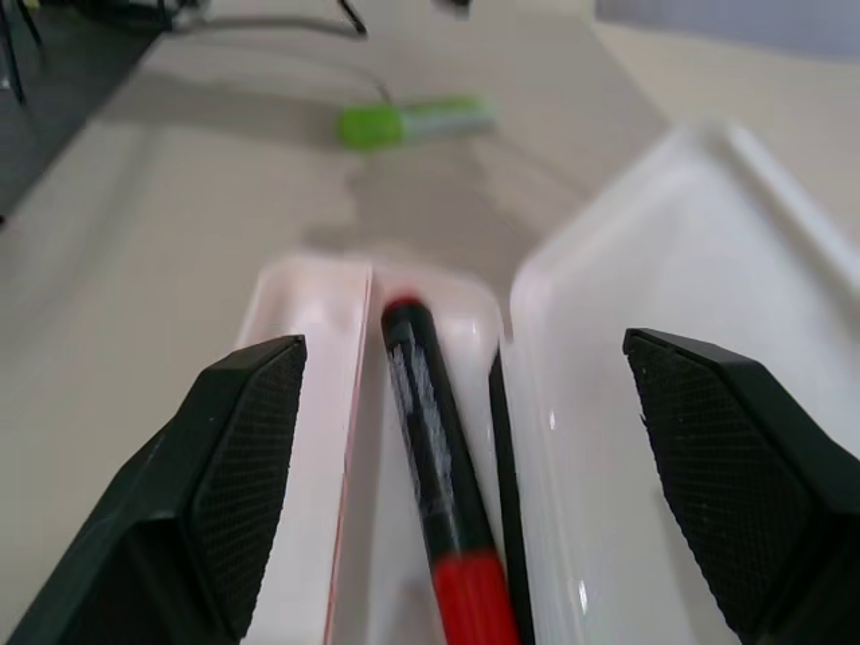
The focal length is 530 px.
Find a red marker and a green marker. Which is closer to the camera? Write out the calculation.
Red marker: at (470, 585), depth ≈ 13.9 cm
Green marker: at (368, 126), depth ≈ 30.2 cm
Comparison: 13.9 < 30.2
Closer: red marker
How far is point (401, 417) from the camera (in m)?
0.181
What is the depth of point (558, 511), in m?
0.155
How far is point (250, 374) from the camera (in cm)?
7.7
